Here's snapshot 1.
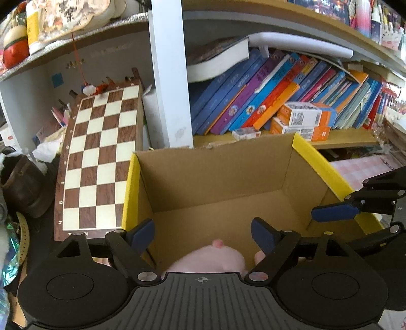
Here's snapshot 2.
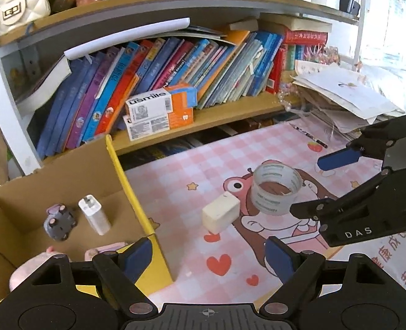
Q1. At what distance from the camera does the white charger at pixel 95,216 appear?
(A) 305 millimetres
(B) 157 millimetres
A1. A

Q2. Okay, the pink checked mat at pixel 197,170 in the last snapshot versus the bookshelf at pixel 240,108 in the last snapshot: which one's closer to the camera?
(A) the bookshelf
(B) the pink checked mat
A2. B

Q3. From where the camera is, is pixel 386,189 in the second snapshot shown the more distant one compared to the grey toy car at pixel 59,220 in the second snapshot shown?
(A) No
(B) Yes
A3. A

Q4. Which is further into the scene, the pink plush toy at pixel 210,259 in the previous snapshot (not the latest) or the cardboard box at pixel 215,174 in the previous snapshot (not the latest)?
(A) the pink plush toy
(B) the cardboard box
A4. B

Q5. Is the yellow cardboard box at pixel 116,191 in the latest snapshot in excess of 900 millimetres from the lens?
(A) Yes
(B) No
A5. B

